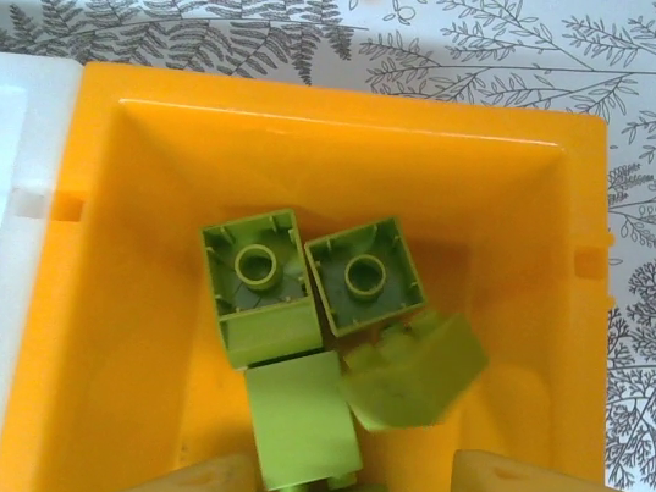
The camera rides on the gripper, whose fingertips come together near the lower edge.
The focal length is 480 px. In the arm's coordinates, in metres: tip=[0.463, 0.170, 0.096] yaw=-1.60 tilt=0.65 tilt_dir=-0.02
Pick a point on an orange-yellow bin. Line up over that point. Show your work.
Orange-yellow bin: pixel (128, 396)
Spot straight below the gripper: (353, 444)
Offset right in the picture ≈ -0.059 m
Offset up in the picture ≈ 0.015 m
Picture right, in the arm's axes = (cos(yaw), sin(yaw)) = (cos(-1.60), sin(-1.60)) = (-0.029, -1.000)
Picture up, in the arm's axes = (-sin(yaw), cos(yaw)) = (1.000, -0.029)
Move = offset right × picture right + offset up × picture up = -0.059 × (-0.029, -1.000) + 0.015 × (1.000, -0.029) = (0.017, 0.059) m
Target = tip + move = (0.463, 0.170) + (0.017, 0.059) = (0.480, 0.229) m
Length of the move = √(0.017² + 0.059²) = 0.061 m
Lined up before the move (within 0.02 m)? 0.061 ≥ 0.02, so no
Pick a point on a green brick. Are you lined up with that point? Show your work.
Green brick: pixel (364, 274)
Spot straight below the gripper: (353, 444)
Offset right in the picture ≈ 0.004 m
Offset up in the picture ≈ 0.053 m
Picture right, in the arm's axes = (cos(yaw), sin(yaw)) = (cos(-1.60), sin(-1.60)) = (-0.029, -1.000)
Picture up, in the arm's axes = (-sin(yaw), cos(yaw)) = (1.000, -0.029)
Move = offset right × picture right + offset up × picture up = 0.004 × (-0.029, -1.000) + 0.053 × (1.000, -0.029) = (0.053, -0.006) m
Target = tip + move = (0.463, 0.170) + (0.053, -0.006) = (0.516, 0.164) m
Length of the move = √(0.053² + (-0.006)²) = 0.053 m
Lined up (within 0.02 m)? 0.053 ≥ 0.02, so no
